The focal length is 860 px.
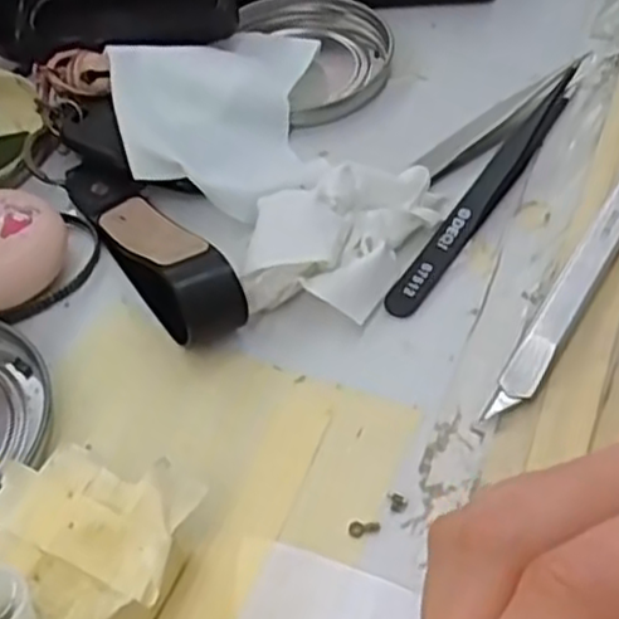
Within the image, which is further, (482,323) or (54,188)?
(54,188)

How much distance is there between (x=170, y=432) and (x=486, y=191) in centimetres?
13.7

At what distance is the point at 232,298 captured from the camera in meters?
0.261

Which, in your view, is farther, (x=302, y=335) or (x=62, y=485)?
(x=302, y=335)

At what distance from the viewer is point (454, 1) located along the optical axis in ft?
1.243

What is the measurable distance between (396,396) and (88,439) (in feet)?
0.302

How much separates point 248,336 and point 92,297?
58 millimetres

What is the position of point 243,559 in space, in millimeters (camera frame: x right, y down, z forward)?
(-17, 65, 229)

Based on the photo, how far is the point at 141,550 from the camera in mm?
196

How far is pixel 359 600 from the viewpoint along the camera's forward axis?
22.0cm

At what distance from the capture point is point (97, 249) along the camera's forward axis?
0.301 meters

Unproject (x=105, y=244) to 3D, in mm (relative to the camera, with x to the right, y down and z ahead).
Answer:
(-71, -23, 301)

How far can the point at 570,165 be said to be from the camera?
0.311m

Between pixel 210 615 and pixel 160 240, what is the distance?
118mm

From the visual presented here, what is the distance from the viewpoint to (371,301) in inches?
10.69

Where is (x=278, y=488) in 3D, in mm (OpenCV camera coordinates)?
(-8, 49, 240)

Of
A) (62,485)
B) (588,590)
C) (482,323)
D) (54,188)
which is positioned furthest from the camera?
(54,188)

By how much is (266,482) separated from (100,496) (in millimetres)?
52

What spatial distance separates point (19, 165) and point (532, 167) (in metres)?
0.189

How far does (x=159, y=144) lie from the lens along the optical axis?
0.302m

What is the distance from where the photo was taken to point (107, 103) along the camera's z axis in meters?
0.322

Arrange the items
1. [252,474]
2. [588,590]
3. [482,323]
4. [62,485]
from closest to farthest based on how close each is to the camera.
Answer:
[588,590]
[62,485]
[252,474]
[482,323]
